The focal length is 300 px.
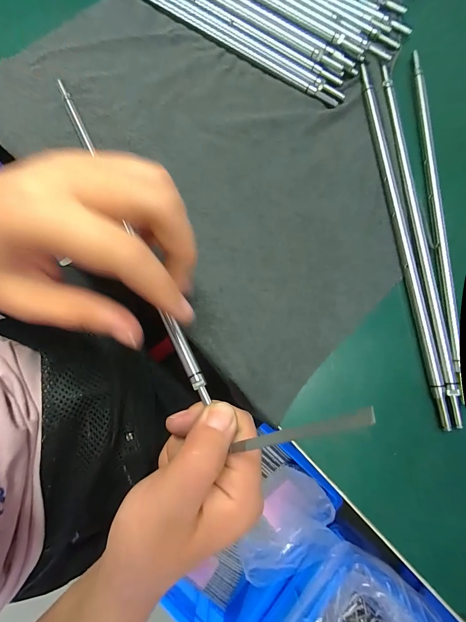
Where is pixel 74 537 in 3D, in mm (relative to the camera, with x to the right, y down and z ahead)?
(-138, 196, 257)

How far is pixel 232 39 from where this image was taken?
249 millimetres

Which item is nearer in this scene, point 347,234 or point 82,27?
point 347,234

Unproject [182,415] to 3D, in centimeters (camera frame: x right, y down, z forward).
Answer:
(-2.6, 5.5, 15.4)

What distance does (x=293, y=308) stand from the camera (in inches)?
8.03

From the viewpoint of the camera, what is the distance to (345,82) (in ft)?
0.796

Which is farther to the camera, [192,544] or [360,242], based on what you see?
[360,242]

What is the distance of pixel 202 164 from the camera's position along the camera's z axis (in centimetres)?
22.7

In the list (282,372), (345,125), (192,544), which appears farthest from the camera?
(345,125)

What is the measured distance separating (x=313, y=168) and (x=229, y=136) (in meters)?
0.071

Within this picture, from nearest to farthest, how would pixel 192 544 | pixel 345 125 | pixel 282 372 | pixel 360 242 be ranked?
pixel 192 544 < pixel 282 372 < pixel 360 242 < pixel 345 125

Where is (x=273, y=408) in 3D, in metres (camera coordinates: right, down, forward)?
(0.026, 0.062, 0.188)

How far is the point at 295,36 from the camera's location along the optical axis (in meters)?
0.243

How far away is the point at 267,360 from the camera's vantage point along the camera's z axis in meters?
0.196

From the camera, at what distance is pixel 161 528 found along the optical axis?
0.127m

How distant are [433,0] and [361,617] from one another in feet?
3.215

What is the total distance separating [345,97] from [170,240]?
21.1 cm

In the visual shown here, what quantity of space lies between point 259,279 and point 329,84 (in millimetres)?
176

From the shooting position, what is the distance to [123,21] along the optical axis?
0.251 meters

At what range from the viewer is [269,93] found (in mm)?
241

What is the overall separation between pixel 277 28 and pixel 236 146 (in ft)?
0.367

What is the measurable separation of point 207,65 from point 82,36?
108mm

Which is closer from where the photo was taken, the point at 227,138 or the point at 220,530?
the point at 220,530
